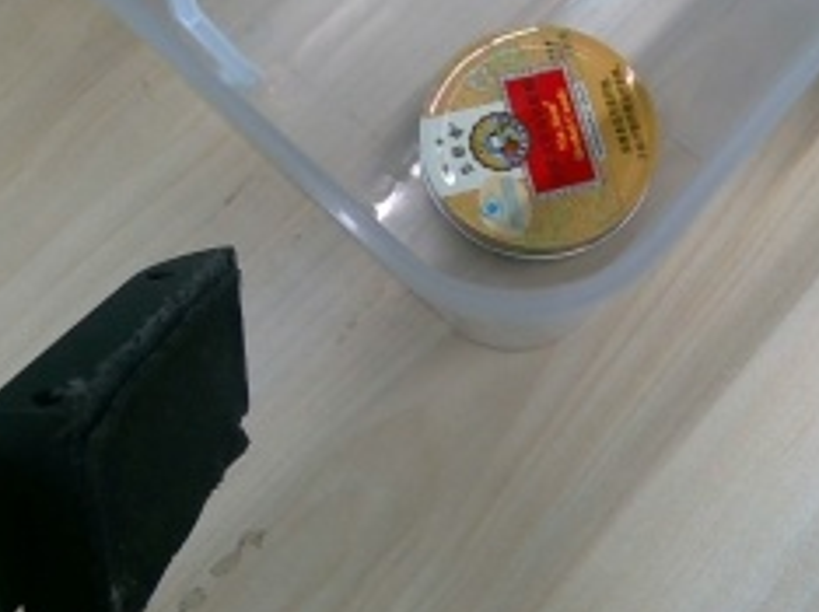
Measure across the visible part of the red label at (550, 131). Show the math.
Physical span ≈ 3.5 cm
Edge pixels: (534, 74), (566, 185)
Apparent span = √((566 - 534)² + (185 - 74)²) = 116 px
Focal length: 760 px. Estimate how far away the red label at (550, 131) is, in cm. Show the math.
Depth = focal length × physical span / apparent span = 760 × 3.5 / 116 = 22.9 cm
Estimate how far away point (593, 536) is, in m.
0.216
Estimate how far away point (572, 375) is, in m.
0.228
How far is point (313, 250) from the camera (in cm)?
24.1
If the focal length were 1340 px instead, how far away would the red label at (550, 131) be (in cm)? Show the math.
Depth = focal length × physical span / apparent span = 1340 × 3.5 / 116 = 40.4 cm
